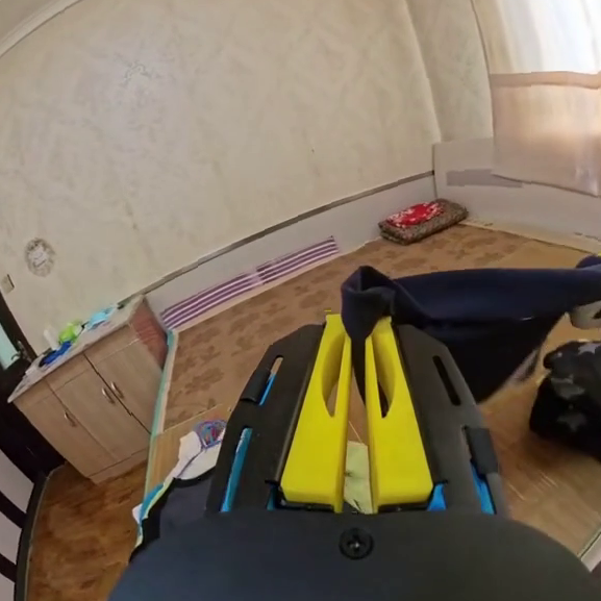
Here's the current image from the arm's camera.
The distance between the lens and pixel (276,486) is 6cm.
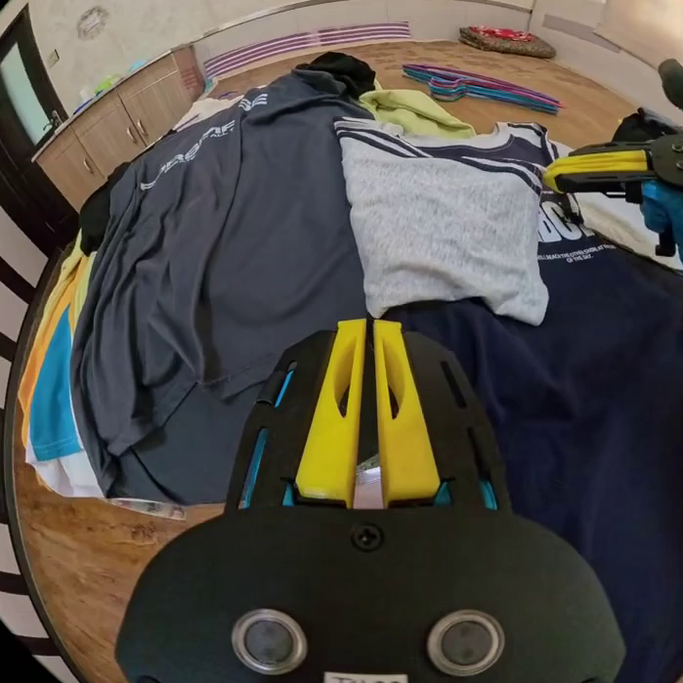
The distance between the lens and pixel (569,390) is 15cm.
